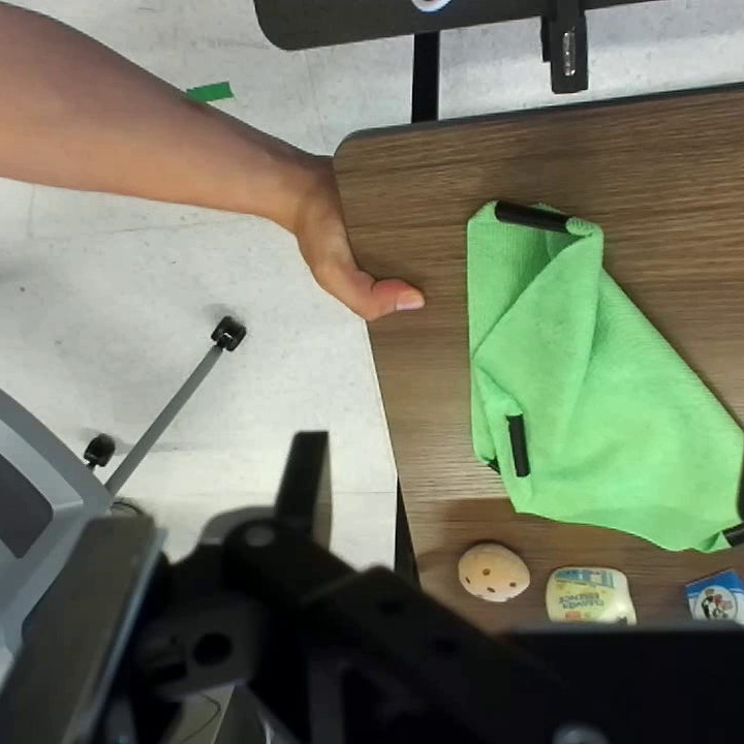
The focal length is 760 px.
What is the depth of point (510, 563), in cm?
60.6
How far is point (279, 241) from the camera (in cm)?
135.8
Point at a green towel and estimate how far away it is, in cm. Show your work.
Position in the image: (592, 399)
Edges: (471, 376), (696, 376)
Apparent size = 696 - 471 = 225 px
Real size ~ 14.7 cm
Depth = focal length * real size / apparent size = 760 * 14.7 / 225 = 49.7 cm
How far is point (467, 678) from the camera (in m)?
0.078
